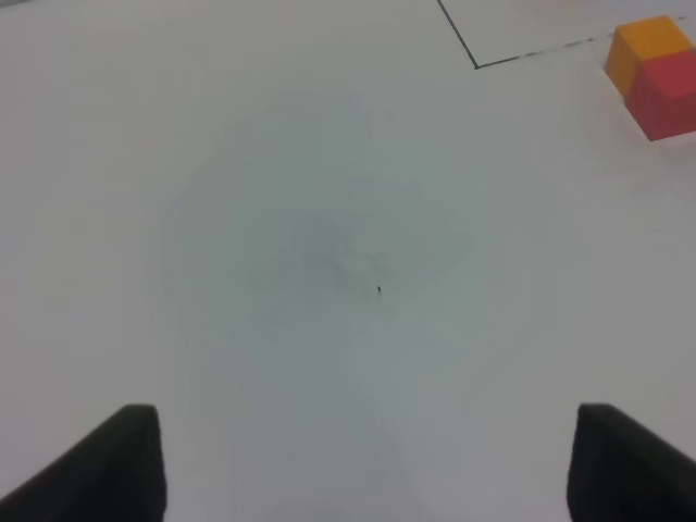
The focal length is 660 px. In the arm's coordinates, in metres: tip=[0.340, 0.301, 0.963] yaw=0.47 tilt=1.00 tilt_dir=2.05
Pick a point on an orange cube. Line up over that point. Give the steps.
Orange cube: at (647, 49)
Spot straight below the gripper: below the image
Gap right in the image ≈ 0.205 m
Gap up in the image ≈ 0.349 m
Image right, in the arm's axes = (cos(yaw), sin(yaw)) = (cos(0.47), sin(0.47)) = (0.892, 0.453)
Image up, in the arm's axes = (-sin(yaw), cos(yaw)) = (-0.453, 0.892)
Move = gap right × image right + gap up × image up = 0.205 × (0.892, 0.453) + 0.349 × (-0.453, 0.892) = (0.025, 0.404) m
New position = tip + move = (0.340, 0.301) + (0.025, 0.404) = (0.365, 0.705) m
Length of the move = √(0.025² + 0.404²) = 0.405 m
Lined up before moving (within 0.02 m)? 0.405 ≥ 0.02, so no
